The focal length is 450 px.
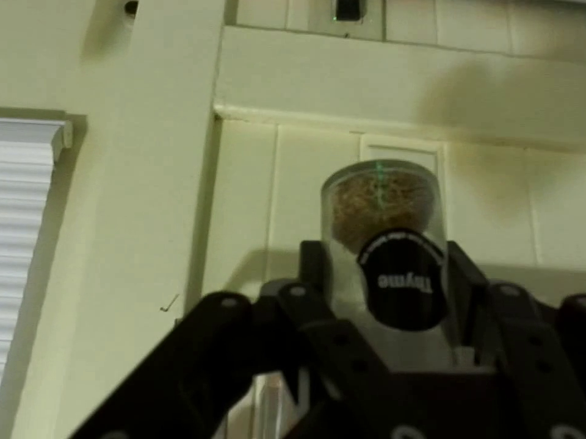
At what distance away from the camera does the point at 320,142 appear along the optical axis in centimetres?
44.5

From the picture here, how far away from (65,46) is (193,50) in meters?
0.238

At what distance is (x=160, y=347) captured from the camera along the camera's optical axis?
0.100 meters

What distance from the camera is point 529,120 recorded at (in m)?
0.452

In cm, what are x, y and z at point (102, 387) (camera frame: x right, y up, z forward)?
(-14.2, -12.6, 33.4)

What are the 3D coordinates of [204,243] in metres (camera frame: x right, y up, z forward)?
(-0.079, -0.022, 0.401)

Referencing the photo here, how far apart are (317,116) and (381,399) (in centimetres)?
38.4

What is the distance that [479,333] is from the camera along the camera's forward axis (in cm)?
13.1

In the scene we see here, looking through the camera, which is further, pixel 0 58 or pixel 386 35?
pixel 0 58

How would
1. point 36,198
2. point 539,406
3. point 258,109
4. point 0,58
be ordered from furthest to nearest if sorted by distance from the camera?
point 0,58, point 36,198, point 258,109, point 539,406

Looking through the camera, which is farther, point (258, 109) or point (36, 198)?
point (36, 198)

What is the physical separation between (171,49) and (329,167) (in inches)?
7.66

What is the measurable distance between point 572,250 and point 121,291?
16.04 inches

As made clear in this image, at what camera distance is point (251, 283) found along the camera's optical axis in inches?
15.62

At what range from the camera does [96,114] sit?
542 mm

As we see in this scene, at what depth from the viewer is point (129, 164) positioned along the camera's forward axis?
40.0 centimetres

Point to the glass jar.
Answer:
(382,210)

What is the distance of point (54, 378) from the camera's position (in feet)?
1.436
